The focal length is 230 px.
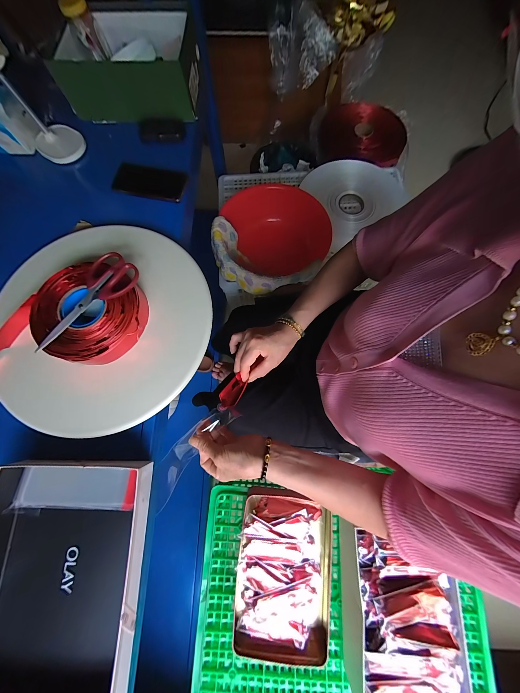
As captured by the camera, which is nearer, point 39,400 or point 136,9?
point 39,400

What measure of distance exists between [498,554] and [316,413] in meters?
0.323

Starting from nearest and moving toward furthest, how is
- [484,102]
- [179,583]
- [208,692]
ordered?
[208,692]
[179,583]
[484,102]

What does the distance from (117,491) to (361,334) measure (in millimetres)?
465

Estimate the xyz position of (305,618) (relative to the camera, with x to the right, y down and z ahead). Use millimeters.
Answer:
(103, 620, 522)

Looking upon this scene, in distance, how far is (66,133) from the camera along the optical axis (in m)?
0.574

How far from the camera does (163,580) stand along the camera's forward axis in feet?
2.379

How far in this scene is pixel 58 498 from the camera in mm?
375

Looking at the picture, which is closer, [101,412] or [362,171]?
[101,412]

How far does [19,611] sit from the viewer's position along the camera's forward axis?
34.2 centimetres

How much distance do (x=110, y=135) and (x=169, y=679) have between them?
1547mm

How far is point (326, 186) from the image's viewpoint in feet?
2.565

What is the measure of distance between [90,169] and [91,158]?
2.6 centimetres

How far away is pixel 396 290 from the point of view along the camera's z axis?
25.0 centimetres

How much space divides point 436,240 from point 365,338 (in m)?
0.117

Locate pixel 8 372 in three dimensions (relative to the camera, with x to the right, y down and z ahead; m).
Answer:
(-0.441, 0.046, 0.401)

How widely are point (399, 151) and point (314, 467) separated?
1223mm

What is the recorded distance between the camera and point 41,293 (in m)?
0.398

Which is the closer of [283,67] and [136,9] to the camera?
[136,9]

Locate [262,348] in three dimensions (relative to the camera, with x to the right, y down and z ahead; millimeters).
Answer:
(4, 4, 354)

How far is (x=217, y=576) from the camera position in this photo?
21.59 inches

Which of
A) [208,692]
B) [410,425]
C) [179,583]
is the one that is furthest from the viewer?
[179,583]

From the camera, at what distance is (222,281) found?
2.349 ft
